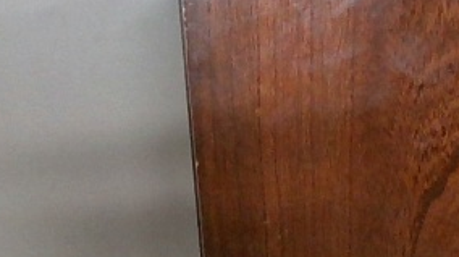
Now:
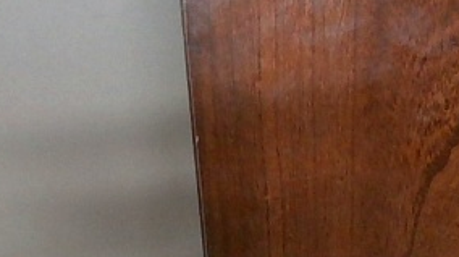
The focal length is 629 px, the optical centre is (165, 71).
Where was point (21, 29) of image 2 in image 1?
[23, 52]
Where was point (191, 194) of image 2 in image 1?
[190, 217]
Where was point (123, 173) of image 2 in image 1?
[123, 196]
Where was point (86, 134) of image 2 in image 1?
[86, 157]
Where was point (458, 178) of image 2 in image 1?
[455, 204]
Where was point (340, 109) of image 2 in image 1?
[338, 135]
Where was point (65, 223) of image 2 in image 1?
[64, 245]
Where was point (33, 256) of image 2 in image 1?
out of view
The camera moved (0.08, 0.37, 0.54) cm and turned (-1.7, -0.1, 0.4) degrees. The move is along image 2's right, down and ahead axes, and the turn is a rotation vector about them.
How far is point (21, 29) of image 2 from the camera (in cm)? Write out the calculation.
Match in image 1: (23, 52)
Lens distortion: small
Without the rotation = (23, 52) rotated by (1.7, 0.1, -0.4) degrees = (24, 34)
Shift in y = 34 - 29 = 5 px, too small to triangulate
Depth ≈ 55.5 cm
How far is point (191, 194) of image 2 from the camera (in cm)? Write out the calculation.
Match in image 1: (190, 217)
Lens distortion: small
Without the rotation = (190, 217) rotated by (1.7, 0.1, -0.4) degrees = (192, 197)
Shift in y = 197 - 194 = 3 px, too small to triangulate
Depth ≈ 57.5 cm
